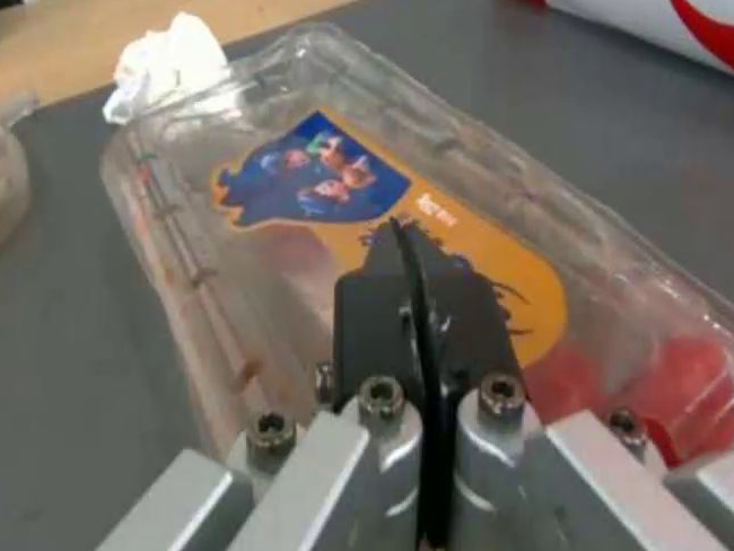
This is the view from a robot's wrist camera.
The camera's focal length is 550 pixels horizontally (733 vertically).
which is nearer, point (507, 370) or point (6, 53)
point (507, 370)
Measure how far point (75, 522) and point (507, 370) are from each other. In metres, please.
0.115 meters
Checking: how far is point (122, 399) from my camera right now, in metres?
0.168 meters
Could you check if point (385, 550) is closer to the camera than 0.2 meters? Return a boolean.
true
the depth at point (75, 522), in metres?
0.142 meters
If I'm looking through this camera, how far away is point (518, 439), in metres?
0.092 meters
